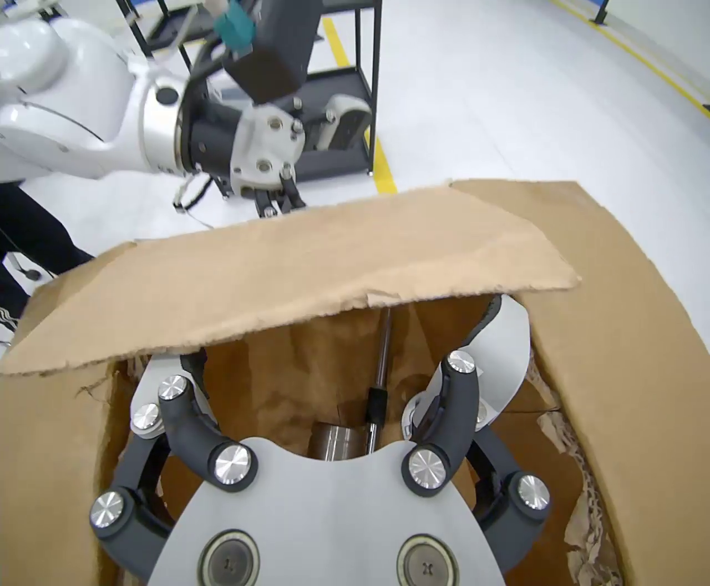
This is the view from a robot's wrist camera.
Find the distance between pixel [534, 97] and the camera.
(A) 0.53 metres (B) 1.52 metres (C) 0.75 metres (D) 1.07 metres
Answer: B
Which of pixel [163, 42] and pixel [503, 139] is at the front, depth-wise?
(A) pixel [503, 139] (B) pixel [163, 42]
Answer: B
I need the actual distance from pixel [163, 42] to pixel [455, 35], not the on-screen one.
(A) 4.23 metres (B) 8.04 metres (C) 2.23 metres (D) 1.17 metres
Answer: C
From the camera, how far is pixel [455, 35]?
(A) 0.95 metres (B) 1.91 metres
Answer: B
